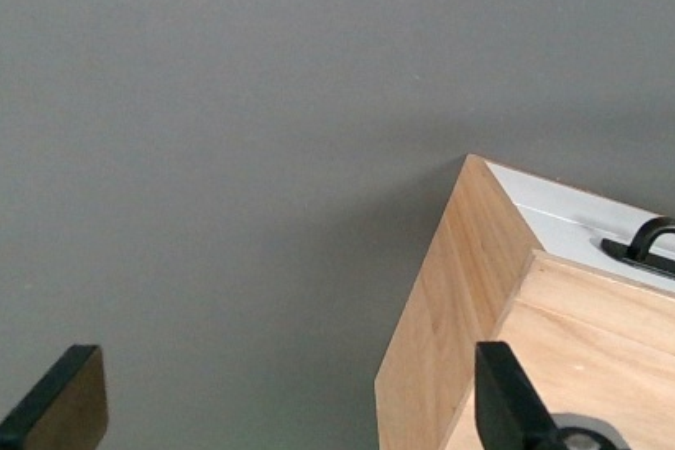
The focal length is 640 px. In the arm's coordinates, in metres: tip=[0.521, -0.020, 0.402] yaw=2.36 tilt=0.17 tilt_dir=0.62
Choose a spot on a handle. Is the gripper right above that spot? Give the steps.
Handle: pixel (657, 227)
Spot straight below the gripper: (332, 98)
Gap right in the image ≈ 0.219 m
Gap up in the image ≈ -0.062 m
Image right, in the arm's axes = (cos(yaw), sin(yaw)) = (cos(2.36), sin(2.36)) = (-0.710, 0.704)
Image up, in the arm's axes = (-sin(yaw), cos(yaw)) = (-0.704, -0.710)
Move = gap right × image right + gap up × image up = 0.219 × (-0.710, 0.704) + (-0.062) × (-0.704, -0.710) = (-0.112, 0.198) m
Goal = tip + move = (0.521, -0.020) + (-0.112, 0.198) = (0.409, 0.178) m
Distance to move = √((-0.112)² + 0.198²) = 0.227 m
Lined up (within 0.02 m)? 0.227 ≥ 0.02, so no
